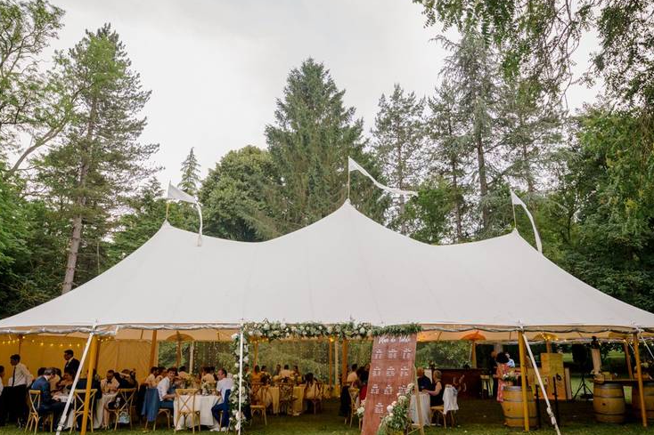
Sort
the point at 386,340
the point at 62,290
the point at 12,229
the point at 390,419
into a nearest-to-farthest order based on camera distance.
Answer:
the point at 390,419
the point at 386,340
the point at 12,229
the point at 62,290

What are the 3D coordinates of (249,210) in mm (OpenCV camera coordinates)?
(-3481, -325, 21615)

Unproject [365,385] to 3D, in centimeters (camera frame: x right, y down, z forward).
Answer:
(72, 310, 879)

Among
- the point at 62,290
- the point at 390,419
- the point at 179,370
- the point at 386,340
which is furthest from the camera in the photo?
the point at 62,290

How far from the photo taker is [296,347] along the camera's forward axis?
768 inches

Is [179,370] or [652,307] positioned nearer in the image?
[179,370]

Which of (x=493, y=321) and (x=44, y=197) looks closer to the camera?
(x=493, y=321)

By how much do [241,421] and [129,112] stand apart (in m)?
20.4

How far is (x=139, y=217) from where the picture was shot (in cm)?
2324

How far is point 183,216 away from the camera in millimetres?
27861

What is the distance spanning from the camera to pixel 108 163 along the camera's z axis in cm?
2280

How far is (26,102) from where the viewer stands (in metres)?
16.4

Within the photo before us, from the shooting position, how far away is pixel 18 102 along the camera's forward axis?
16.1 metres

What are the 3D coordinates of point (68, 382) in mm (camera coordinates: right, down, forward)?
(-4776, 3058, 8838)

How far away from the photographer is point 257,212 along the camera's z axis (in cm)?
2150

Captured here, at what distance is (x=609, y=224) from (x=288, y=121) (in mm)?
14191

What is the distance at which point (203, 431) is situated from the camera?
8.40m

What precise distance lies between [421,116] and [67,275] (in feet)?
56.0

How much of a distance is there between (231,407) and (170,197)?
456 cm

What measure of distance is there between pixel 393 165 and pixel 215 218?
9.99 m

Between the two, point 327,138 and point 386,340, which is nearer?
point 386,340

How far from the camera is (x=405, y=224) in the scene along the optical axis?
2245 centimetres

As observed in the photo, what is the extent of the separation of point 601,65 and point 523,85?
1.05 metres
